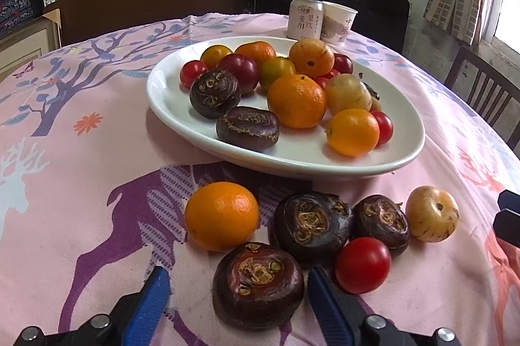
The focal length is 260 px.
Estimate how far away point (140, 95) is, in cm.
23.4
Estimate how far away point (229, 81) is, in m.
0.18
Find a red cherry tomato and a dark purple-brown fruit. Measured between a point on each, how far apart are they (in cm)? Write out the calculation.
Red cherry tomato: pixel (363, 262), depth ≈ 10.9 cm
Dark purple-brown fruit: pixel (258, 281), depth ≈ 10.7 cm
Offset across the image ≈ 5.0 cm
Depth offset = 10.9 - 10.7 = 0.2 cm
Straight-line distance = √(offset across the image² + depth offset²) = √(5.0² + 0.2²) = 5.0 cm
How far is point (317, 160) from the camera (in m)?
0.17
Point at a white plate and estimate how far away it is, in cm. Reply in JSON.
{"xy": [303, 153], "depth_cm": 17.8}
